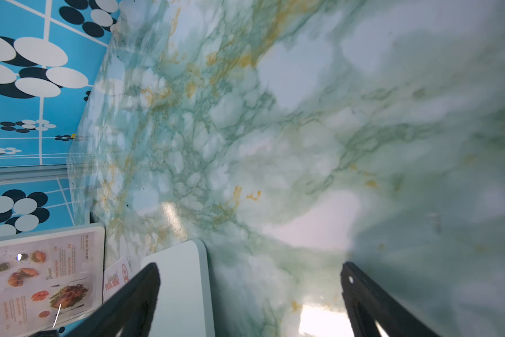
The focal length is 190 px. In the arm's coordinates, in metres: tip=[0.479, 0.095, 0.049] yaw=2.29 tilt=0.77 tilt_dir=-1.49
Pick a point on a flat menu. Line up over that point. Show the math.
Flat menu: pixel (116, 278)
Where the gripper would land: (282, 246)
Error right in the picture: about -0.336 m
Error up in the picture: about -0.153 m
Picture right, in the arm's axes = (cos(yaw), sin(yaw)) = (cos(2.29), sin(2.29)) = (-0.659, 0.752)
Picture up, in the arm's axes = (-sin(yaw), cos(yaw)) = (-0.752, -0.659)
Move = error right * picture right + error up * picture up = -0.336 * (-0.659, 0.752) + (-0.153) * (-0.752, -0.659) = (0.336, -0.152) m
Target = tip + move = (0.479, 0.095) + (0.336, -0.152) = (0.815, -0.057) m
Distance to move = sqrt(0.336^2 + (-0.152)^2) = 0.369 m
Lined up before the move (within 0.02 m)? 0.369 >= 0.02, so no
